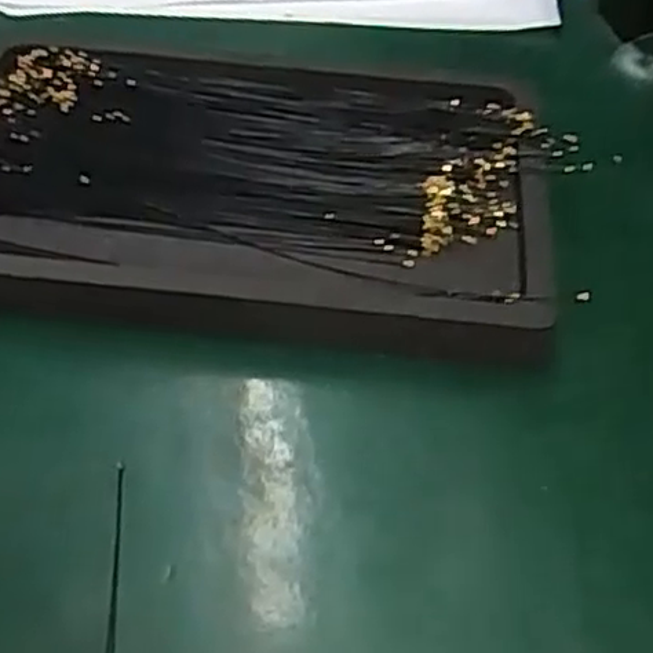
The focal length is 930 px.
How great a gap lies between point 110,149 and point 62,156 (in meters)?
0.02

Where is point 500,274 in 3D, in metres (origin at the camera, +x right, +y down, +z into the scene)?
(0.064, -0.019, 0.337)

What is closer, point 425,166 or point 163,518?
point 163,518

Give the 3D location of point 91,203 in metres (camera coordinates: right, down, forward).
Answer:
(-0.091, -0.048, 0.356)

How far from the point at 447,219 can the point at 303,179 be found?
6.0 cm

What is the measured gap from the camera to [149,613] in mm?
260

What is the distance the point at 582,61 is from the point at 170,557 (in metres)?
0.31

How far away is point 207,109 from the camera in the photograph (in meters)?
0.40

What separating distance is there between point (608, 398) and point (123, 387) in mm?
164

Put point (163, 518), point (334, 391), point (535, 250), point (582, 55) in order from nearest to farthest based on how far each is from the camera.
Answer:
1. point (163, 518)
2. point (334, 391)
3. point (535, 250)
4. point (582, 55)

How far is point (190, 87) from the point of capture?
40.6cm

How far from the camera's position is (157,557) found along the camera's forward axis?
0.27 metres

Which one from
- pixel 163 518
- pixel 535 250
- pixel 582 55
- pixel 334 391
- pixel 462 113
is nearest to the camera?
pixel 163 518

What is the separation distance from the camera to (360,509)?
0.28 m

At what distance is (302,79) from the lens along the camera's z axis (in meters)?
0.41

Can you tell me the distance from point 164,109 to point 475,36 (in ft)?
0.56

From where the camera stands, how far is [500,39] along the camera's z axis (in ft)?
1.51

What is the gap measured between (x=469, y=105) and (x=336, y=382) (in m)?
0.15

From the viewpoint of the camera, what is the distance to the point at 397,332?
31.2cm

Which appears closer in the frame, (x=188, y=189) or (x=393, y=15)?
(x=188, y=189)

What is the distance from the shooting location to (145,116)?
0.40 m

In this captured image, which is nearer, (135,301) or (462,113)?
(135,301)

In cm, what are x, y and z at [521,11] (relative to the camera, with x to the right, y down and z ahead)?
(10.1, -16.3, 46.9)
